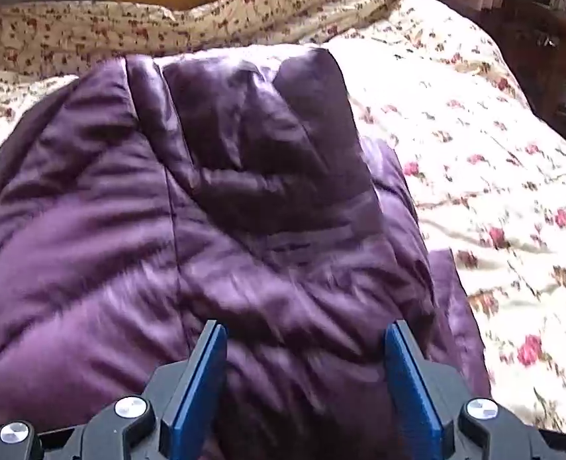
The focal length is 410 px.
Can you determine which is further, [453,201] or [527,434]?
[453,201]

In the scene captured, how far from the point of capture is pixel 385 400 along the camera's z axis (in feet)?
0.410

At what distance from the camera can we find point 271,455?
0.403 feet

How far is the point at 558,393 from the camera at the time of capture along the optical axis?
21.8 cm

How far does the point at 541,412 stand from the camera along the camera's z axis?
0.210m

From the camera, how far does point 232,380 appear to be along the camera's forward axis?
12.9cm

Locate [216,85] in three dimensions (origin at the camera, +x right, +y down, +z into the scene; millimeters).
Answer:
(-31, -67, 178)

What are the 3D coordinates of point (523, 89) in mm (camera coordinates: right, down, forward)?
(967, -574, 1377)

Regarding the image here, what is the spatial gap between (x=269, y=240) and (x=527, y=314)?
229 mm

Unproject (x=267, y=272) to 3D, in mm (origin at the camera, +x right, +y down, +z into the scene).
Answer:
(-6, 16, 151)

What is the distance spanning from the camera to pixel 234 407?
126mm

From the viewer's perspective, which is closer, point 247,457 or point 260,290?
point 247,457

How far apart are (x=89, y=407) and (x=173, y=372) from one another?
5.4 cm

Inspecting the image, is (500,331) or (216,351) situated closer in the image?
(216,351)

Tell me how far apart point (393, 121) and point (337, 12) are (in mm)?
669

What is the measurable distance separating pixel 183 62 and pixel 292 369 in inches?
6.17

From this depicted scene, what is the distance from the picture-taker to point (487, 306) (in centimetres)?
27.4

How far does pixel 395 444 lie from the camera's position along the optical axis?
0.394 ft

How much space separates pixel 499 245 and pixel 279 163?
0.819 ft

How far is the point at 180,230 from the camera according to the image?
15.9 cm

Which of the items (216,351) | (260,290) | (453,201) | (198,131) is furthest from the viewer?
(453,201)

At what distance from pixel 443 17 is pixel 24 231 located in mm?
974

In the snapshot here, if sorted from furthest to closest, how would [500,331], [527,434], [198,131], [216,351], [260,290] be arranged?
[500,331]
[198,131]
[260,290]
[216,351]
[527,434]
